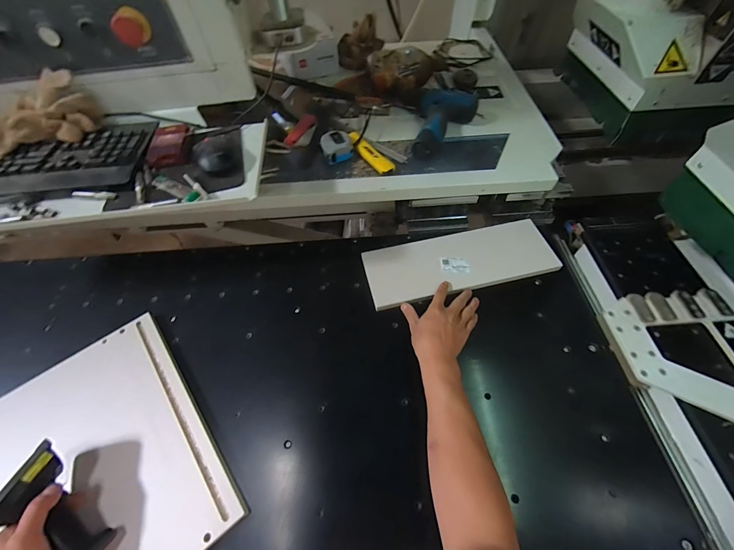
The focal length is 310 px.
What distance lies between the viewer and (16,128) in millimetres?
516

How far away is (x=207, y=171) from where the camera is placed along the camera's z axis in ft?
1.678

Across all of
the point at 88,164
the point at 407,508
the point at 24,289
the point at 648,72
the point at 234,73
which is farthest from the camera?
the point at 24,289

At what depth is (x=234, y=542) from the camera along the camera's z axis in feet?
1.455

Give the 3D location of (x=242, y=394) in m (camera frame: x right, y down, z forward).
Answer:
(-0.217, 0.209, 0.544)

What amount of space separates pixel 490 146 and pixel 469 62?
0.359 meters

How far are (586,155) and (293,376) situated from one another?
1.060m

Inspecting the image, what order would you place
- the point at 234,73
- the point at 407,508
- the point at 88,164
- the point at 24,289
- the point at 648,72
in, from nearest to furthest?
the point at 407,508 < the point at 88,164 < the point at 234,73 < the point at 648,72 < the point at 24,289

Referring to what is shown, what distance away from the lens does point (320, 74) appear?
2.734 ft

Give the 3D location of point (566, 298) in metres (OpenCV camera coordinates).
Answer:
(0.390, 0.047, 0.611)

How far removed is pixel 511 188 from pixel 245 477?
70.5 centimetres

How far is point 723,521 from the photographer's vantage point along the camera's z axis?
0.466 metres

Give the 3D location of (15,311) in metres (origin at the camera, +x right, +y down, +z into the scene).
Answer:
(-0.749, 0.079, 0.666)

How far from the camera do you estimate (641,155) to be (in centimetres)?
90.8

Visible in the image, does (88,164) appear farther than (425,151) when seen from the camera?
No

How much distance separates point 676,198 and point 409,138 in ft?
1.755

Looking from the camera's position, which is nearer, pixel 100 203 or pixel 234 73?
pixel 100 203

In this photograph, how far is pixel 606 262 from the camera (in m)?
0.681

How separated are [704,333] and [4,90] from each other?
1.321 meters

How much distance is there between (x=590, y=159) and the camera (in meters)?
0.967

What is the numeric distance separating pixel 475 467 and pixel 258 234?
3.452 feet

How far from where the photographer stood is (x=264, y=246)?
733 mm
